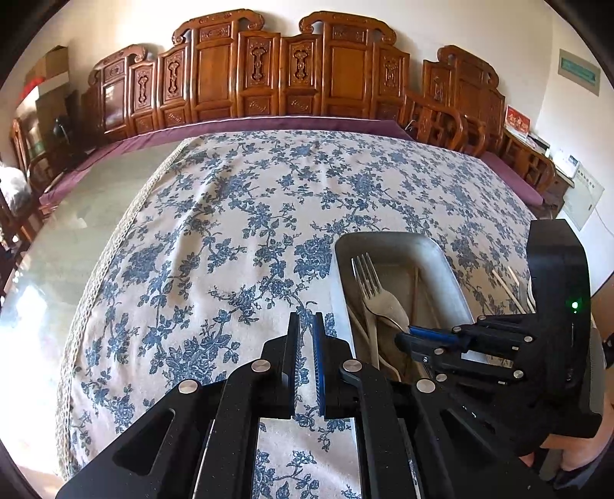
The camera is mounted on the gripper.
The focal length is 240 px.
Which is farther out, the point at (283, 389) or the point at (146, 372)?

point at (146, 372)

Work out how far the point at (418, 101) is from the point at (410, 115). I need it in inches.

5.2

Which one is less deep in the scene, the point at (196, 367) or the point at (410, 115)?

point at (196, 367)

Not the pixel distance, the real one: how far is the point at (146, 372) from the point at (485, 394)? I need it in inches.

11.0

